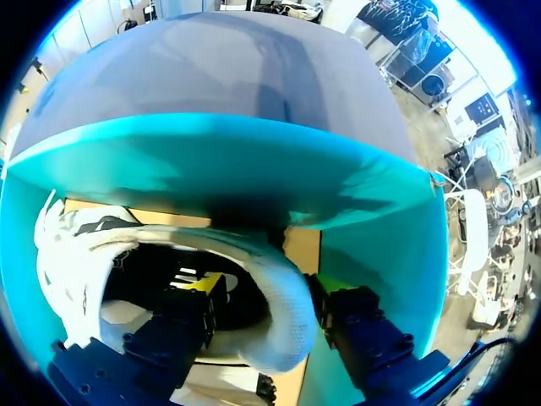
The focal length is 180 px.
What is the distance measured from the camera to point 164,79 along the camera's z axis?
0.196 meters

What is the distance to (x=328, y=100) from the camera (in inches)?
9.33

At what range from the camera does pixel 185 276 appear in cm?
11.6

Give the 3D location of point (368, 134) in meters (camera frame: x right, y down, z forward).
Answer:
(0.158, -0.115, 0.237)

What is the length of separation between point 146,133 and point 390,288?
133 millimetres

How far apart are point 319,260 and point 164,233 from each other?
151 mm

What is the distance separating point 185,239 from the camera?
0.077 m

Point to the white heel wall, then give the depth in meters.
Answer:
[283,309], 0.054 meters

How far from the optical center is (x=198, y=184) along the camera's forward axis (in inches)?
3.09

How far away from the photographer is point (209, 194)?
9.2cm

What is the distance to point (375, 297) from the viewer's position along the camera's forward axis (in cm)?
6.9

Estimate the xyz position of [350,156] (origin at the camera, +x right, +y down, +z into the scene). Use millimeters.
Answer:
(25, -15, 50)

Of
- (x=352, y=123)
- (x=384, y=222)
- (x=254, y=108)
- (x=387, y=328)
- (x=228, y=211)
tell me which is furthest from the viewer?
(x=352, y=123)

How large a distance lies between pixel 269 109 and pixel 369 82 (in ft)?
0.948

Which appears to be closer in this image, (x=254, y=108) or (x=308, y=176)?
(x=308, y=176)

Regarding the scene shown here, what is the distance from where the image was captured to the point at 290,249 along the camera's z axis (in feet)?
0.570

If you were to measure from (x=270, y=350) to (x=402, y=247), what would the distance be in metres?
0.084

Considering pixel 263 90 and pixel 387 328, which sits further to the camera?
pixel 263 90
